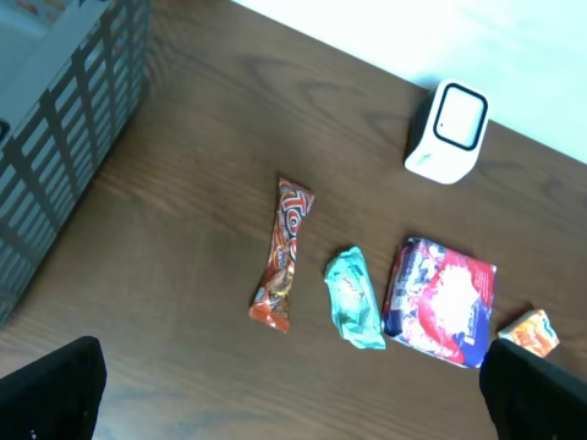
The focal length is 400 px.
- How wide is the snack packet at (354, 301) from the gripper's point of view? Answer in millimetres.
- 52 mm
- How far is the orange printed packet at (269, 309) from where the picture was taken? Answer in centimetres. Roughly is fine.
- 44 cm
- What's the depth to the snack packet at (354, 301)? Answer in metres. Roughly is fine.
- 0.46 m
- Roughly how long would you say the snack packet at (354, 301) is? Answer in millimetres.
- 112 mm
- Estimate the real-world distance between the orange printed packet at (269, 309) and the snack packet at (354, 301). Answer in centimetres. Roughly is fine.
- 10 cm
